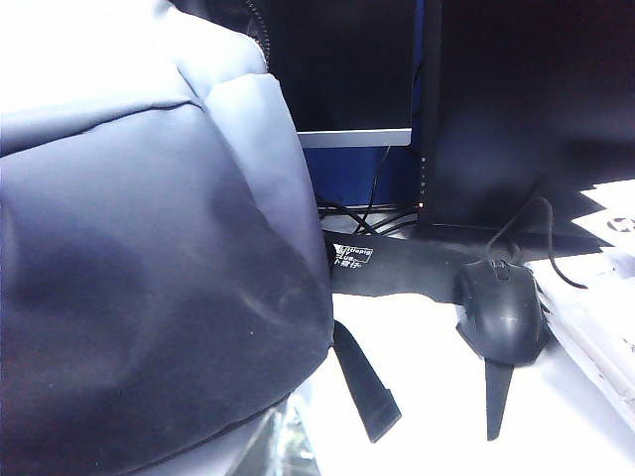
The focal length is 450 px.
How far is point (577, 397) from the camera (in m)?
0.32
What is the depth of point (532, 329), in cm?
35.7
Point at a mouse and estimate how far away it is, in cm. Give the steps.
Position in the image: (501, 324)
Opposite edges: (475, 352), (548, 333)
Span in the image = sqrt((548 - 475)^2 + (352 - 333)^2) = 75 px
True span: about 6.0 cm
Distance = focal length * true span / span in the image = 450 * 6.0 / 75 = 36.0 cm
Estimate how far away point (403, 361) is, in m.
0.35
